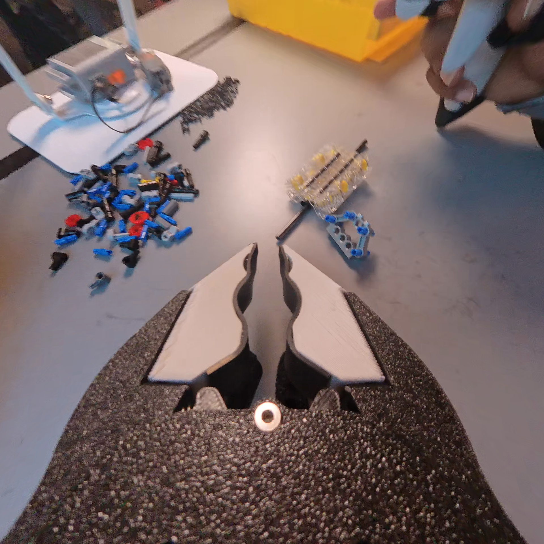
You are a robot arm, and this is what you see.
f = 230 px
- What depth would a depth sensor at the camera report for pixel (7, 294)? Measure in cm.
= 18.2
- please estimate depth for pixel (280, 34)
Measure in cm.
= 35.6
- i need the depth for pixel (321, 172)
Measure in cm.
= 20.1
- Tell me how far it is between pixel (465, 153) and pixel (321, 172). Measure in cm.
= 15.9
